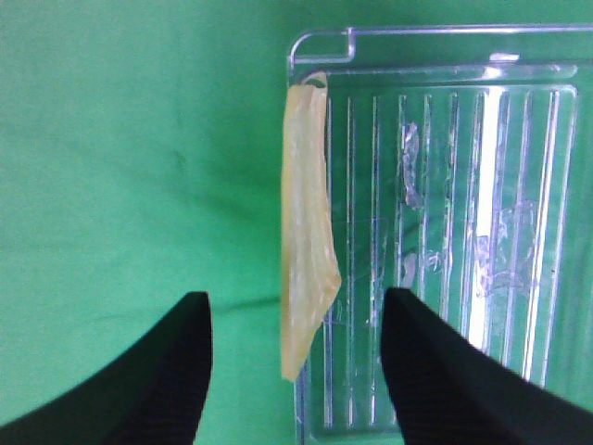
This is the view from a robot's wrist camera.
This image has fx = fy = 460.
From the viewpoint of this photo, the spot at pixel x=590, y=206 is eight inches away.
From the viewpoint of this photo, the spot at pixel x=24, y=262 is eight inches away.
From the viewpoint of this photo, the spot at pixel x=541, y=133 is eight inches away.
From the viewpoint of this photo, the spot at pixel x=34, y=281 is eight inches away.
From the viewpoint of this photo, the spot at pixel x=239, y=108 is eight inches away.
From the viewpoint of this photo, the spot at pixel x=586, y=167 is eight inches away.
The z-distance from the camera to the spot at pixel x=221, y=340 is nine inches.
